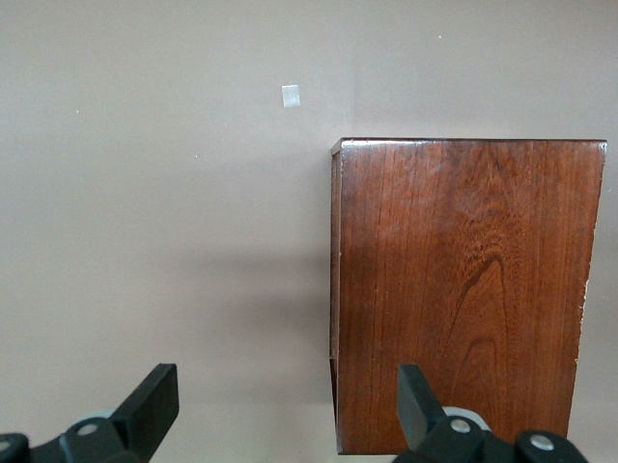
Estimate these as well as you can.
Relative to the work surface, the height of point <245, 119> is 0.0 cm.
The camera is 57.3 cm above the work surface.
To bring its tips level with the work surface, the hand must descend 42.1 cm.
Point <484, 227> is 20.9 cm above the work surface.
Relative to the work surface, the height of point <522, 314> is 20.7 cm.
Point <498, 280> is 20.8 cm above the work surface.
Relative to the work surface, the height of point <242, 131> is 0.0 cm.
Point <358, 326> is 20.7 cm above the work surface.
